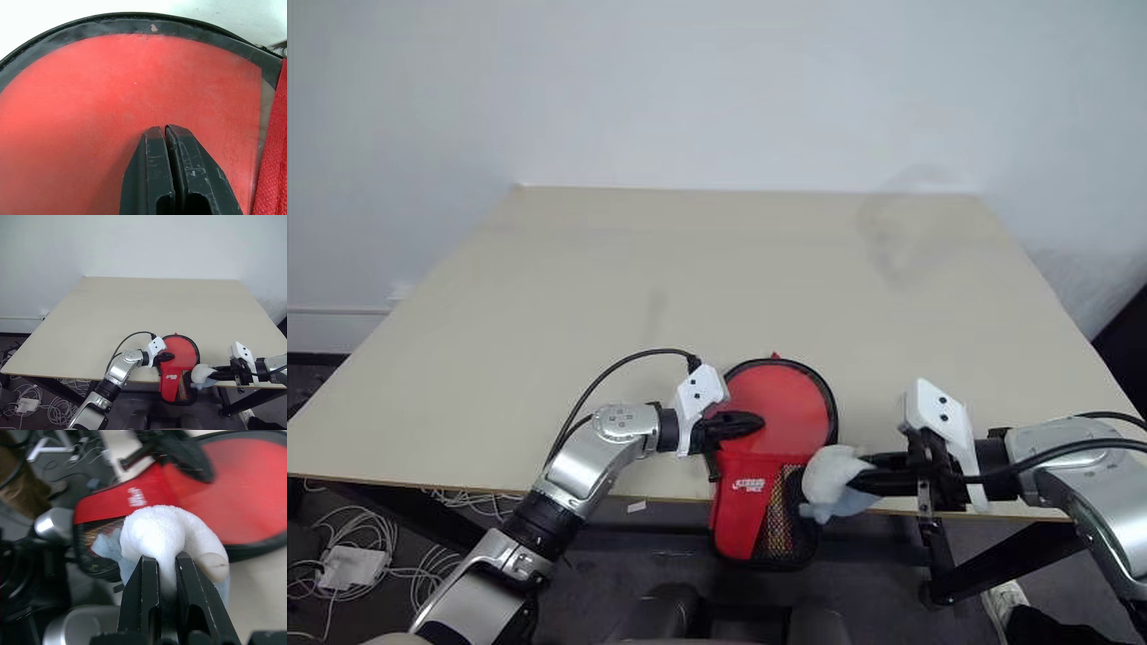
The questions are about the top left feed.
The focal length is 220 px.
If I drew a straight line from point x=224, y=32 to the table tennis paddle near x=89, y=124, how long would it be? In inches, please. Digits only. 4.2
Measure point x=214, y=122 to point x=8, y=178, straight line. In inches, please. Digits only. 3.8
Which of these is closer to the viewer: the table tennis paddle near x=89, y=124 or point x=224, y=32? table tennis paddle near x=89, y=124
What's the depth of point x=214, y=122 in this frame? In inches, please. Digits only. 4.4
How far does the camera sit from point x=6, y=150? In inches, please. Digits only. 3.9
